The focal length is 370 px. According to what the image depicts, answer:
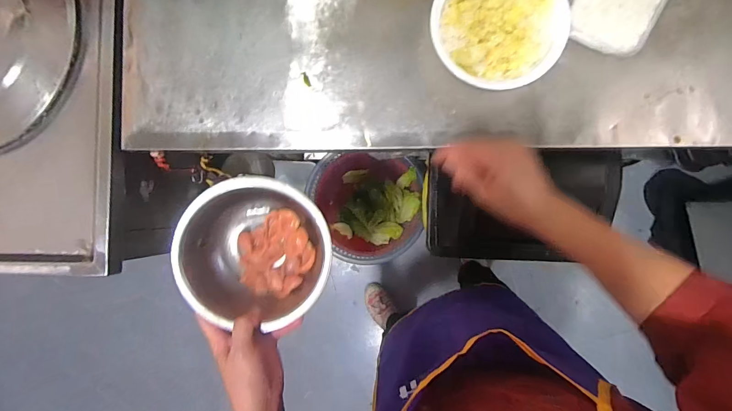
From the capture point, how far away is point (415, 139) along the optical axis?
0.523m

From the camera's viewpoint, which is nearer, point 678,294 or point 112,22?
point 678,294

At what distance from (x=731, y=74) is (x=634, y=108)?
139mm

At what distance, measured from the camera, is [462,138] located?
0.516 m

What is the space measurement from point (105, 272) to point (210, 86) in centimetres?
32.4

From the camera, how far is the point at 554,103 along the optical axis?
50.9cm

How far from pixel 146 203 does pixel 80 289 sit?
42.79 inches

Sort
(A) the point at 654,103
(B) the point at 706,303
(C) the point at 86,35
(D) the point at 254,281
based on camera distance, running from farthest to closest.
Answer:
1. (C) the point at 86,35
2. (A) the point at 654,103
3. (D) the point at 254,281
4. (B) the point at 706,303

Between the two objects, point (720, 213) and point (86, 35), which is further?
point (720, 213)

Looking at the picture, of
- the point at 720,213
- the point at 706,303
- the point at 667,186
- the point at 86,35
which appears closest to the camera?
the point at 706,303

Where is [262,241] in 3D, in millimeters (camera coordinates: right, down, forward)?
(-127, 45, 453)

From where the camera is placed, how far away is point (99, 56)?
552 millimetres

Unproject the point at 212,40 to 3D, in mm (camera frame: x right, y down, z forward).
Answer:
(-216, -233, 519)

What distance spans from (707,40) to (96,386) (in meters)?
2.082

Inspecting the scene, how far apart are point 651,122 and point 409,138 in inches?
13.04

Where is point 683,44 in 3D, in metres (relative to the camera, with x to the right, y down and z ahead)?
(0.433, -0.220, 0.501)

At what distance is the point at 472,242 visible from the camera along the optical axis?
78.0 cm

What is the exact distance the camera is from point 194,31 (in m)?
0.522

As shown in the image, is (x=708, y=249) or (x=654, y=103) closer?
(x=654, y=103)

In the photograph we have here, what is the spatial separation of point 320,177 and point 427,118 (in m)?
0.543

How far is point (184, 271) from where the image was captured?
1.333ft

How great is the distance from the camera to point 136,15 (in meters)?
0.535

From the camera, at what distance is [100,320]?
1500 millimetres
